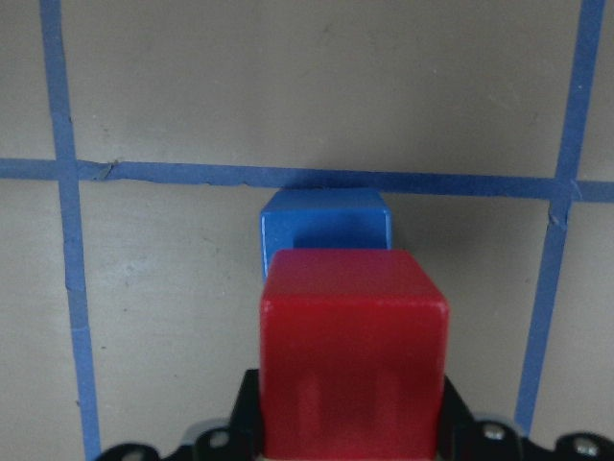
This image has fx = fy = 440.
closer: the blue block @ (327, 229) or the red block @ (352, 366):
the red block
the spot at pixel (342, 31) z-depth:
8 in
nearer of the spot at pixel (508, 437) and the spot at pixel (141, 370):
the spot at pixel (508, 437)
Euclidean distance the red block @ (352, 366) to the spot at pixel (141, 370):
7 in
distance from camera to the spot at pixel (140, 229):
9 in
